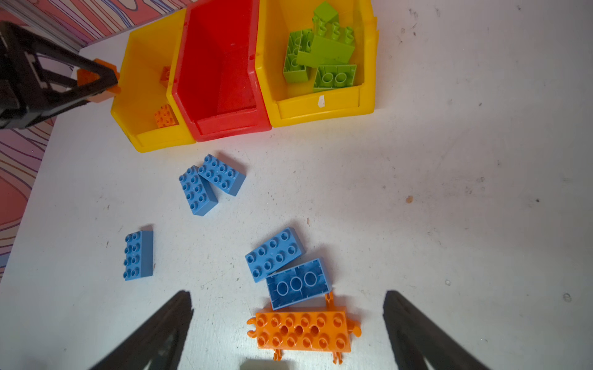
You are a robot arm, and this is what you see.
(1) Which one, the blue lego at x=139, y=240 or the blue brick at x=301, y=283, is not the rightmost of the two?
Solution: The blue lego
(2) To stack the blue lego at x=139, y=240 on top of the pronged orange lego at x=303, y=330, which way across the picture must the blue lego at x=139, y=240 be moved, left or right?
Solution: Right
(3) Considering only the blue lego at x=139, y=240 and the pronged orange lego at x=303, y=330, is the blue lego at x=139, y=240 in the background or the foreground?
Solution: The background
(4) With y measured upward from the image's bottom edge, is the y of the blue lego at x=139, y=240 greater than the y of the pronged orange lego at x=303, y=330?
Solution: Yes
(5) A scanner reads this picture one horizontal line at a time, beginning with the bottom line. Which of the pronged orange lego at x=303, y=330 or the blue lego at x=139, y=240 does it reach first?
Solution: The pronged orange lego
